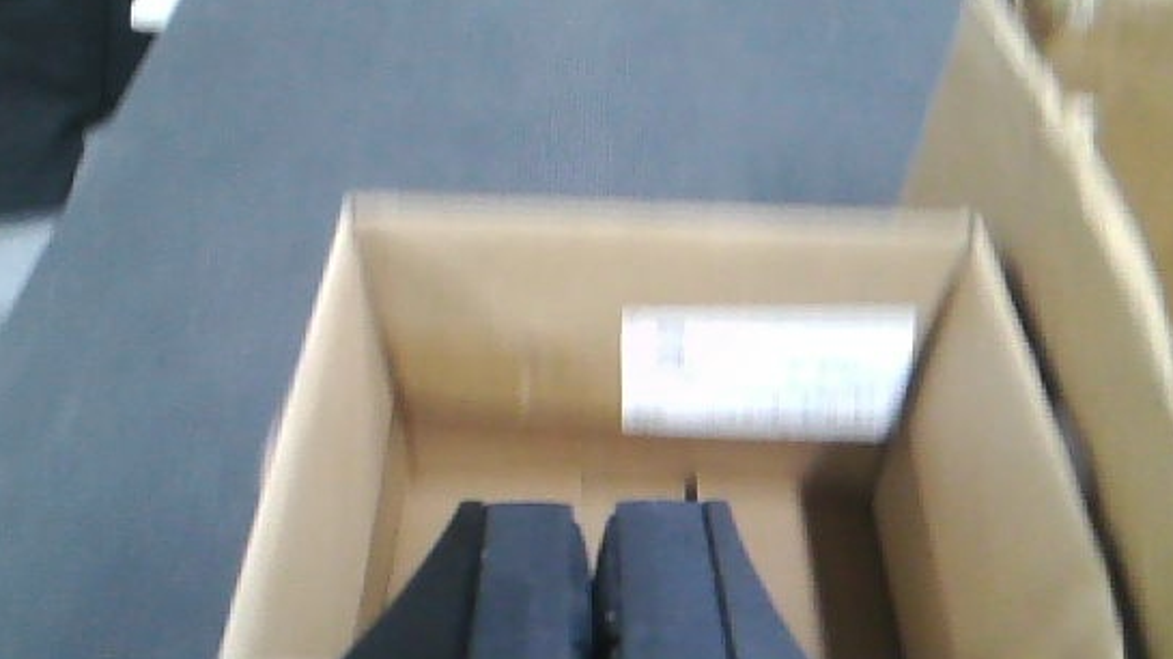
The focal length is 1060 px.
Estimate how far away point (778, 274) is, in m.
0.313
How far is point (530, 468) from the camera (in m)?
0.396
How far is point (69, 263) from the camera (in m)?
0.509
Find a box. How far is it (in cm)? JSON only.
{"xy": [930, 552], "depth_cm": 33.4}
